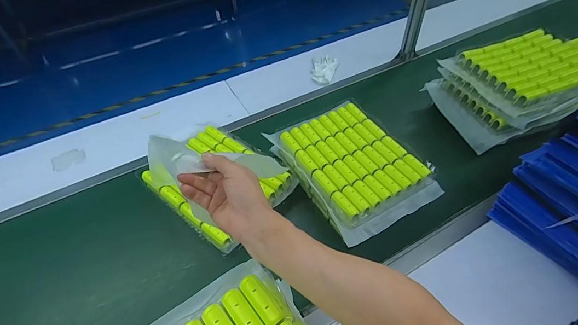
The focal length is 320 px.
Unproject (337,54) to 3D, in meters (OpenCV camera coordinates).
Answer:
(0.201, -0.449, 1.328)

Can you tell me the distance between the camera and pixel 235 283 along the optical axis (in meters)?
0.486

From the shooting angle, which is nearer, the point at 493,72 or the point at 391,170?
the point at 391,170

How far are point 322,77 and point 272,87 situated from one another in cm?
19.9

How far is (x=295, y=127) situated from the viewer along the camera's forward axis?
2.977ft

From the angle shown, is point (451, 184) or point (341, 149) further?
point (451, 184)

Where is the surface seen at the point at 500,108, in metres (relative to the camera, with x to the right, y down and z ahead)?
(0.583, -0.150, 0.884)

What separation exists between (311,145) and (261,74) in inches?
22.50

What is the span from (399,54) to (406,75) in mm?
146

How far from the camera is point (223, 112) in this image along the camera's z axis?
1.133 meters

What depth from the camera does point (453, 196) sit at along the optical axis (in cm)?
122.4

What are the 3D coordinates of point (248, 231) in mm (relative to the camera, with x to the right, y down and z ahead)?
(-49, 84, 390)

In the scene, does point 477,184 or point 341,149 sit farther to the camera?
point 477,184

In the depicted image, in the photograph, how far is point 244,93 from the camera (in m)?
1.225

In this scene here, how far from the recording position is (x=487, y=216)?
2.713 ft

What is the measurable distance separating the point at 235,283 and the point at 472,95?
0.878m

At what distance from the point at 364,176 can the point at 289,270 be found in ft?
1.485

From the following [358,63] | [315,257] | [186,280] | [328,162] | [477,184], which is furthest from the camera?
[358,63]

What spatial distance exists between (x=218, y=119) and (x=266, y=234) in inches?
30.79

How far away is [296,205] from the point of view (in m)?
0.878

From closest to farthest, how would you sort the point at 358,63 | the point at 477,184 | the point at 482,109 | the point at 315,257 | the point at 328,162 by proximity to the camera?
1. the point at 315,257
2. the point at 328,162
3. the point at 482,109
4. the point at 477,184
5. the point at 358,63

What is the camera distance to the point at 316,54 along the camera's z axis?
4.399 feet

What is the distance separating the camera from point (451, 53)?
0.985 m
